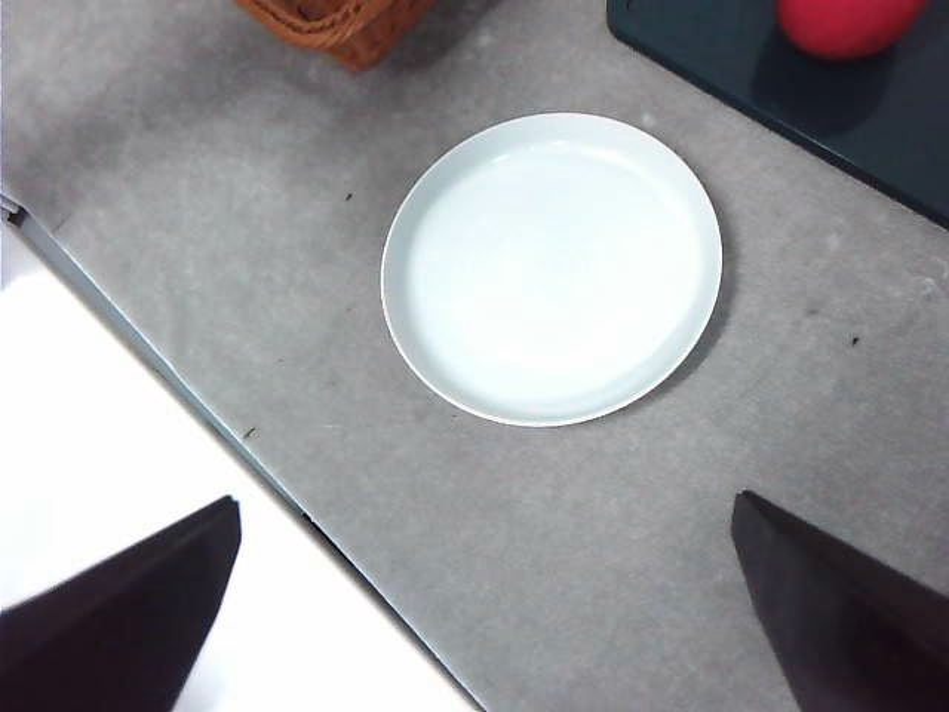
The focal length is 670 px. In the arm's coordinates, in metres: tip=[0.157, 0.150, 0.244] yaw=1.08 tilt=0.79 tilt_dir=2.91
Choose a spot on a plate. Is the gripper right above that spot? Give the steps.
Plate: pixel (552, 258)
Spot straight below the gripper: (598, 585)
Offset right in the image ≈ -0.016 m
Offset up in the image ≈ 0.174 m
Image right, in the arm's axes = (cos(yaw), sin(yaw)) = (cos(1.08), sin(1.08)) = (0.471, 0.882)
Image up, in the arm's axes = (-sin(yaw), cos(yaw)) = (-0.882, 0.471)
Move = offset right · image right + offset up · image up = -0.016 · (0.471, 0.882) + 0.174 · (-0.882, 0.471) = (-0.161, 0.068) m
Target = tip + move = (0.157, 0.150) + (-0.161, 0.068) = (-0.004, 0.218) m
Length of the move = √((-0.161)² + 0.068²) = 0.175 m
Lined up (within 0.02 m)? 0.175 ≥ 0.02, so no
